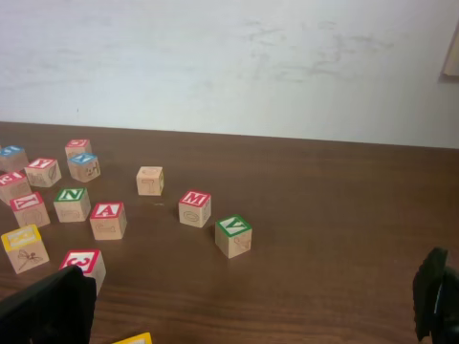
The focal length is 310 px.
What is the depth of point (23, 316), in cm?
6.5
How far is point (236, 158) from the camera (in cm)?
54.6
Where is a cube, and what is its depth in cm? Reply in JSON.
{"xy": [23, 244], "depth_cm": 29.9}
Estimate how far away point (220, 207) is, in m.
0.417
